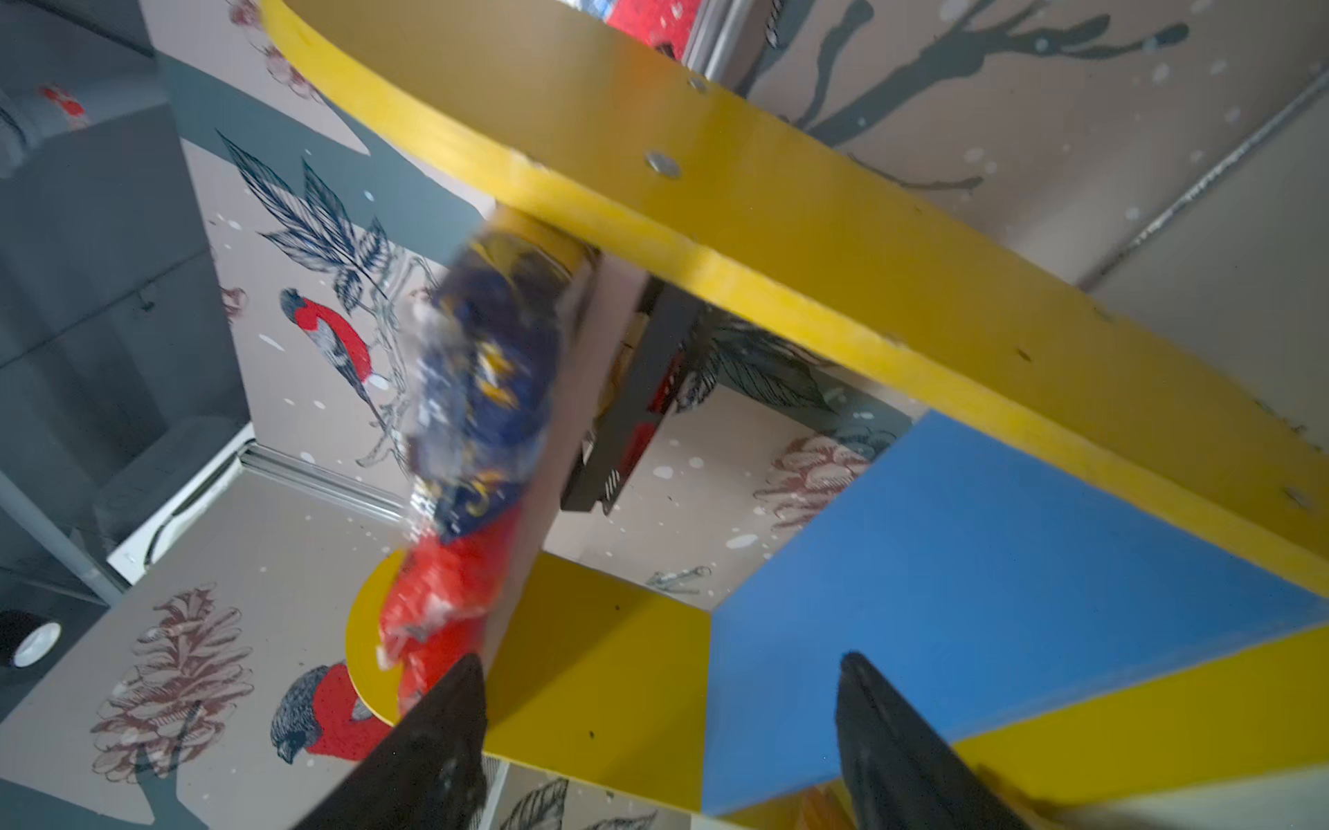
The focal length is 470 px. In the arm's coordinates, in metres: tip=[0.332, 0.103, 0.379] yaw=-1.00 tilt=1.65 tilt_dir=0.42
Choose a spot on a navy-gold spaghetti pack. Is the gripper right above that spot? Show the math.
Navy-gold spaghetti pack: pixel (489, 374)
Spot straight below the gripper: below the image
Error right in the image ≈ 0.032 m
Error up in the image ≈ 0.021 m
Image right, in the arm's axes = (cos(yaw), sin(yaw)) = (cos(-1.00), sin(-1.00)) = (0.540, -0.841)
Image up, in the arm's axes = (-sin(yaw), cos(yaw)) = (0.841, 0.540)
Move = error right × image right + error up × image up = 0.032 × (0.540, -0.841) + 0.021 × (0.841, 0.540) = (0.035, -0.016) m
Target = tip + move = (0.332, 0.103) + (0.035, -0.016) = (0.367, 0.087) m
Length of the move = √(0.035² + (-0.016)²) = 0.038 m
Lined up (within 0.02 m)? 0.038 ≥ 0.02, so no
